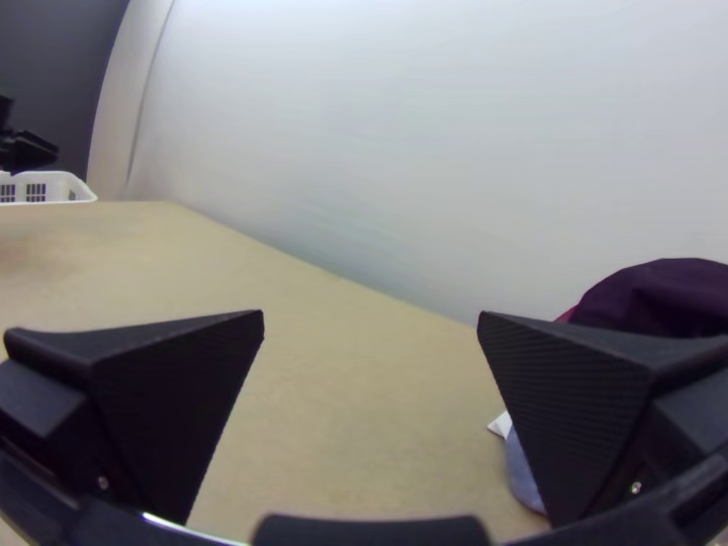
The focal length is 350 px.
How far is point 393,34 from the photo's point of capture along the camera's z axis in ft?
1.843

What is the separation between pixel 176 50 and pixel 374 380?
45.91 inches

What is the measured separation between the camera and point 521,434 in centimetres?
8.1

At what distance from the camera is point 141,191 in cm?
100.0

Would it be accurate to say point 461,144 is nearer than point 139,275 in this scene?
No

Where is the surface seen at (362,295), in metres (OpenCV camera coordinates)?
(-0.003, 0.039, 0.589)

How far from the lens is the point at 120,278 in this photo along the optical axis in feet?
1.304

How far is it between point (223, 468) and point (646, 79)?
74.1 cm

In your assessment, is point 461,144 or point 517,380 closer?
point 517,380

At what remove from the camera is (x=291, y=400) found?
29.6 centimetres

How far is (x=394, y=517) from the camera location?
19.5cm

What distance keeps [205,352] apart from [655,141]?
637 mm

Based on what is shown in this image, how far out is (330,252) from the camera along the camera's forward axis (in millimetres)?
700

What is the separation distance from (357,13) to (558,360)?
0.770 metres

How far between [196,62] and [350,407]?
1026mm

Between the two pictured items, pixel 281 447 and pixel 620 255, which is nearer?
pixel 281 447

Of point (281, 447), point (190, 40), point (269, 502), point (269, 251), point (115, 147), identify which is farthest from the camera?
point (115, 147)

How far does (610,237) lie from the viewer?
1.518 feet

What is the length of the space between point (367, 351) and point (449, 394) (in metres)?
0.112

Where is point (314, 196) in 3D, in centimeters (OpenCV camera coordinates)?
(-10.1, -15.5, 69.7)

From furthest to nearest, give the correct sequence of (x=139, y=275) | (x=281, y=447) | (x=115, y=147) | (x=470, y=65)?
(x=115, y=147) → (x=470, y=65) → (x=139, y=275) → (x=281, y=447)

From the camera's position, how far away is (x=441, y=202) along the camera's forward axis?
1.928 feet

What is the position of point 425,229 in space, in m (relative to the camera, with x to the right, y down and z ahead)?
(0.109, -0.078, 0.609)
